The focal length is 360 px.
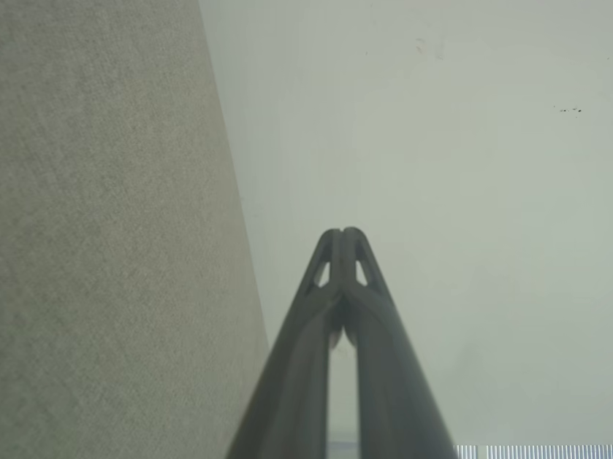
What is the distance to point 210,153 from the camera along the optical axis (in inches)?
12.88

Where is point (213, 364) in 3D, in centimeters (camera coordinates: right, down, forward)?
(-8.3, 12.3, 34.3)

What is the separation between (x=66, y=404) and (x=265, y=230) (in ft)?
1.792

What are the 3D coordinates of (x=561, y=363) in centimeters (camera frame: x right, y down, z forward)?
(61.6, 32.9, 79.7)

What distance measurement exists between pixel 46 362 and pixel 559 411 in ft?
3.698

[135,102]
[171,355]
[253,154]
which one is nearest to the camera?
[135,102]

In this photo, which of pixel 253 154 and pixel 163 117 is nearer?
pixel 163 117

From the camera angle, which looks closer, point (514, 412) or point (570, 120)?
point (570, 120)

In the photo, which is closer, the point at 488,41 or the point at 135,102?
the point at 135,102

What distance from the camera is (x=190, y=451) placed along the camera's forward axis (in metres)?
0.304

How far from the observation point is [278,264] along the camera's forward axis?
2.542 ft

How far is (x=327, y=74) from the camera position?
1.745ft

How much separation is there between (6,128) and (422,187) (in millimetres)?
578

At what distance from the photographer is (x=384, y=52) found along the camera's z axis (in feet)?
1.647

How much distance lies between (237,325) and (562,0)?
597mm

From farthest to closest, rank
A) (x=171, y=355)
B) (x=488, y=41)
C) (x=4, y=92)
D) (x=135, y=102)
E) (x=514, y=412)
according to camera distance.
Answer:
(x=514, y=412), (x=488, y=41), (x=171, y=355), (x=135, y=102), (x=4, y=92)

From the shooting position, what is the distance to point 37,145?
16.3 cm

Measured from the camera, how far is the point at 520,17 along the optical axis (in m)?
0.447

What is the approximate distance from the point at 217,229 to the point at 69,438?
191 millimetres

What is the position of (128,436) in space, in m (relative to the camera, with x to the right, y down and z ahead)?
(-0.107, 0.125, 0.231)

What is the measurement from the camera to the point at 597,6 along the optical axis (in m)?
0.420

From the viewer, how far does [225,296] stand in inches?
14.43

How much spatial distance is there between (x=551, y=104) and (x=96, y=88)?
0.600 m
